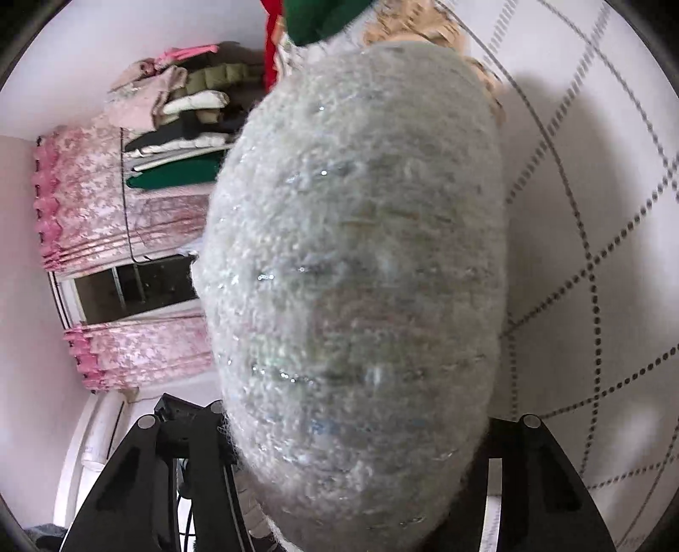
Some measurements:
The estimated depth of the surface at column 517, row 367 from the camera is 0.19 m.
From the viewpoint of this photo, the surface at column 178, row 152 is 1.40 m away.
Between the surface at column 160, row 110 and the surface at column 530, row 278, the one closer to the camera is the surface at column 530, row 278.
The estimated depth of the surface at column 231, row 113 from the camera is 1.38 m.
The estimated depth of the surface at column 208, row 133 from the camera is 1.34 m.
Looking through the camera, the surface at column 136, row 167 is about 1.36 m away.
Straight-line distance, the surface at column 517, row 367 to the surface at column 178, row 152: 2.04 m.
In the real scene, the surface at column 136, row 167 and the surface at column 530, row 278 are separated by 2.23 m, point to point.
